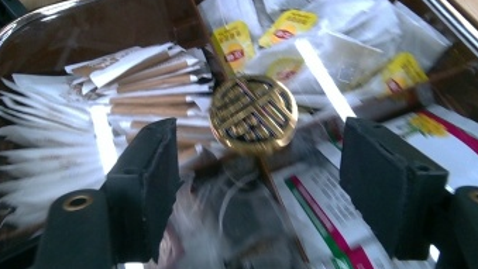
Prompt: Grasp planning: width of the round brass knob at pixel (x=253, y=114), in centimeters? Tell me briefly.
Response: The width across the round brass knob at pixel (x=253, y=114) works out to 3.3 cm.

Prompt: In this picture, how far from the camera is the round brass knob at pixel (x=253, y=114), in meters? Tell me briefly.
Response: From the lens, the round brass knob at pixel (x=253, y=114) is about 0.115 m away.

